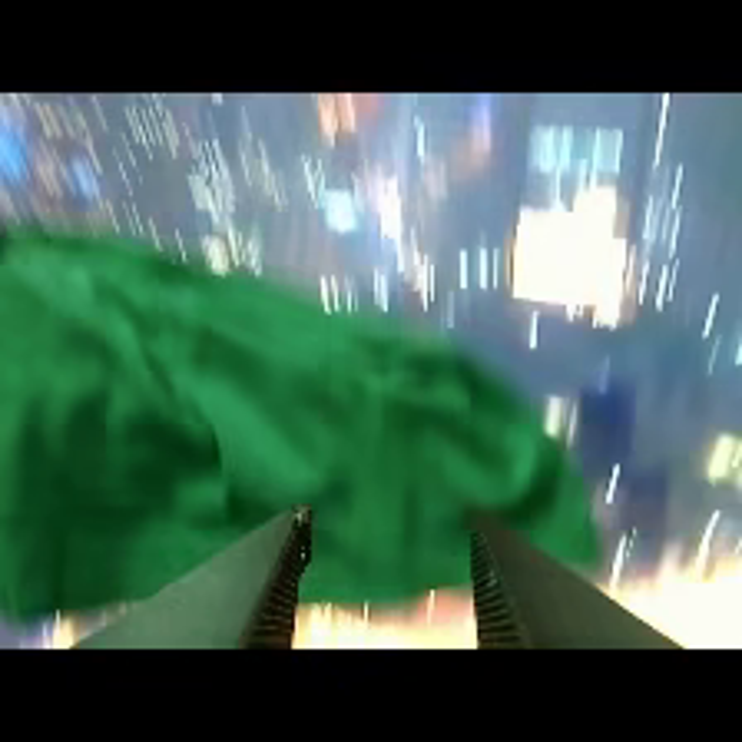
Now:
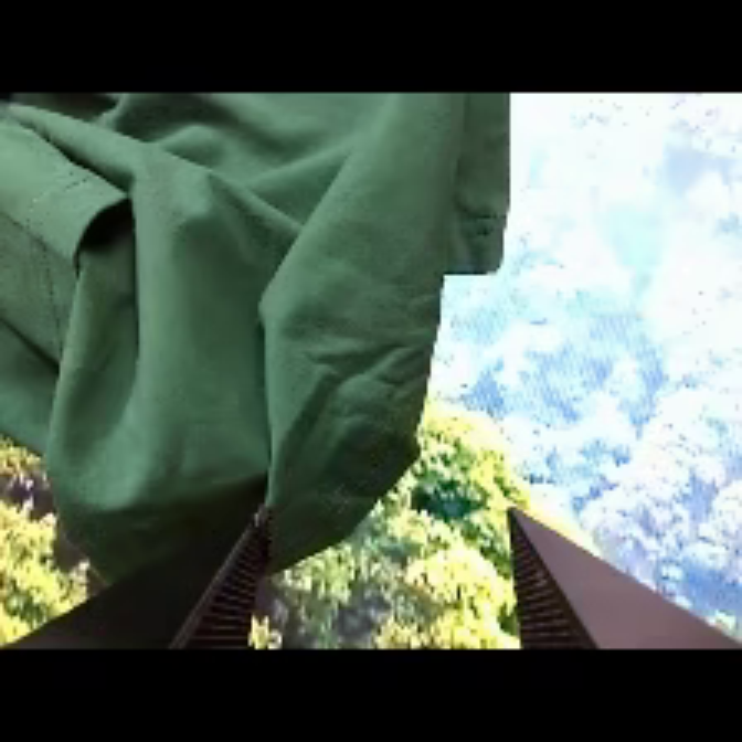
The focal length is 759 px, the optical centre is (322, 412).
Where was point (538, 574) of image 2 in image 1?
on the gripper
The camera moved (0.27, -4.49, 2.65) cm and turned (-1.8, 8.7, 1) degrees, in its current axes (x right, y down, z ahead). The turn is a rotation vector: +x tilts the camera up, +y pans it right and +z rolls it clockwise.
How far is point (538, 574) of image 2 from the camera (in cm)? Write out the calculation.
Match in image 1: it moves with the camera, so can't triangulate
Depth ≈ 13.9 cm
